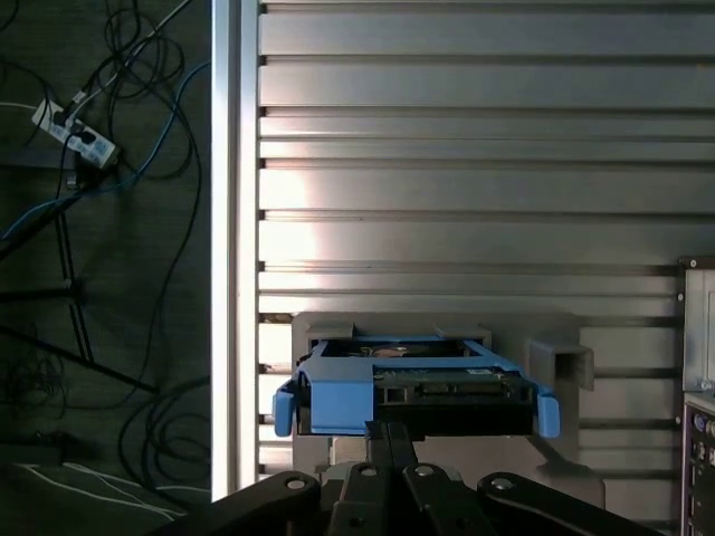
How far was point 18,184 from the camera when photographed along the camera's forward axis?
1.156 meters

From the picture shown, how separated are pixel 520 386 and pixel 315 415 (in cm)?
8.7

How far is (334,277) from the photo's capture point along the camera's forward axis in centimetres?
34.2

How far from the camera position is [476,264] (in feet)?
1.114

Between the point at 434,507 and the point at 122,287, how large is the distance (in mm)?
1271

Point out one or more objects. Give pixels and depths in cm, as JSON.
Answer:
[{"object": "disk", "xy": [413, 385], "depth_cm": 18.8}]

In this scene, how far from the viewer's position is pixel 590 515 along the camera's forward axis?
9.2cm

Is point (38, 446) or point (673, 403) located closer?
point (673, 403)

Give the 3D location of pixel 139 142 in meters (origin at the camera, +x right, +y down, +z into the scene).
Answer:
(-0.585, -0.353, 1.174)

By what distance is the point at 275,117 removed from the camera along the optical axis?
340 mm

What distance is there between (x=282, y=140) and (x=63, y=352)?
94.5cm

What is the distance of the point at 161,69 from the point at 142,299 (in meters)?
0.617

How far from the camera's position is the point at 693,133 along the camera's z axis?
1.097 feet

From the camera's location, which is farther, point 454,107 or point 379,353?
point 454,107

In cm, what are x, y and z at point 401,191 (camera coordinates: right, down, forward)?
(3.4, -6.3, 34.0)

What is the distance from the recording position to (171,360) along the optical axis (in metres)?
1.187

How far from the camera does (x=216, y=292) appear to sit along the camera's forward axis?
34.3 centimetres

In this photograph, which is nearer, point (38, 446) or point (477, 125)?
point (477, 125)
